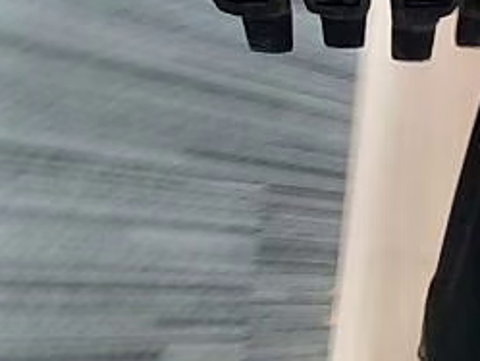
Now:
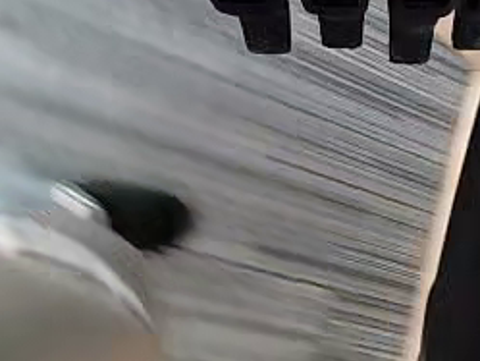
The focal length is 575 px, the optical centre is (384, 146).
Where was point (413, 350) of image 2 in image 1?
[350, 228]
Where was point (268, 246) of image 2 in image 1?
[199, 147]
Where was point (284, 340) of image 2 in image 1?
[229, 235]
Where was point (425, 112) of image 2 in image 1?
hidden
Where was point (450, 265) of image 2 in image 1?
on the gripper
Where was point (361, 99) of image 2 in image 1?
out of view
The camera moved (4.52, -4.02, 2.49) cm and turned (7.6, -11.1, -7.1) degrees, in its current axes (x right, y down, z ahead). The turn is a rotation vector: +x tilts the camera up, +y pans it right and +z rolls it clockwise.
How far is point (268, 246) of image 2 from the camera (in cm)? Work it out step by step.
In image 1: (199, 147)
Lens distortion: small
Without the rotation = (199, 147) rotated by (-7.6, 11.1, 7.1) degrees = (312, 207)
Shift in x = 312 - 268 = 44 px
Pixels from centre = 312 - 384 = -72 px
Depth = (focal length · move right - pixels from centre · move ahead) / shift = (575 · 4.52 - (-72) · 2.49) / 44 = (2599 - (-179.28)) / 44 = 2778.28 / 44 = 63.1 cm
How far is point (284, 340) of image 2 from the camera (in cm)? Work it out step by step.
In image 1: (229, 235)
Lens distortion: small
Without the rotation = (229, 235) rotated by (-7.6, 11.1, 7.1) degrees = (327, 298)
Shift in x = 327 - 284 = 43 px
Pixels from centre = 327 - 384 = -57 px
Depth = (focal length · move right - pixels from centre · move ahead) / shift = (575 · 4.52 - (-57) · 2.49) / 43 = (2599 - (-141.93)) / 43 = 2740.93 / 43 = 63.7 cm
